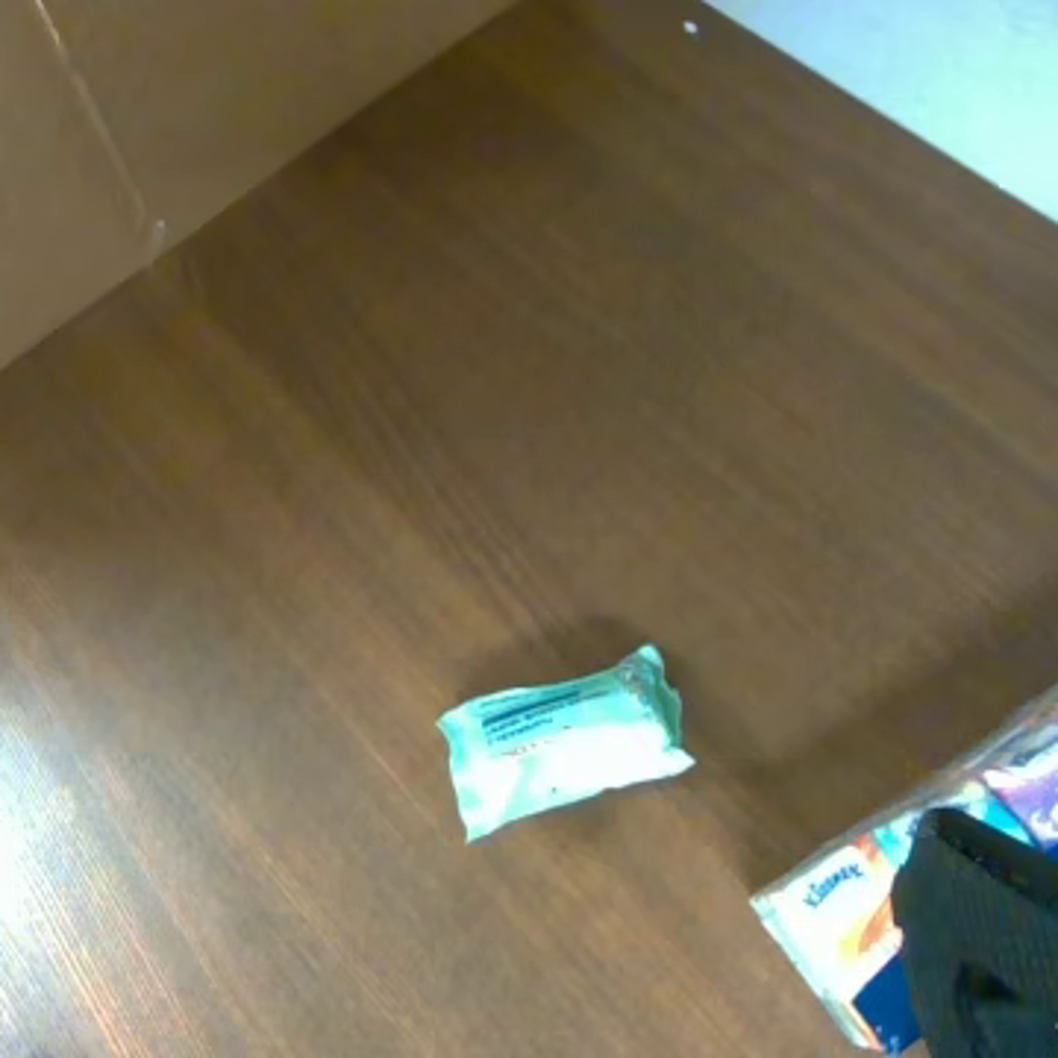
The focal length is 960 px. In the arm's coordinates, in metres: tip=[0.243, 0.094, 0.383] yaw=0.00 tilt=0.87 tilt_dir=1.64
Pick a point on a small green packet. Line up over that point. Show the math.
Small green packet: pixel (556, 745)
Where the gripper would land: (504, 934)
Offset right in the picture ≈ 0.028 m
Offset up in the picture ≈ 0.082 m
Picture right, in the arm's axes = (cos(yaw), sin(yaw)) = (cos(0.00), sin(0.00)) = (1.000, 0.000)
Picture up, in the arm's axes = (-sin(yaw), cos(yaw)) = (0.000, 1.000)
Move = offset right × picture right + offset up × picture up = 0.028 × (1.000, 0.000) + 0.082 × (0.000, 1.000) = (0.028, 0.082) m
Target = tip + move = (0.243, 0.094) + (0.028, 0.082) = (0.271, 0.176) m
Length of the move = √(0.028² + 0.082²) = 0.087 m
Already lined up (within 0.02 m)? 0.087 ≥ 0.02, so no
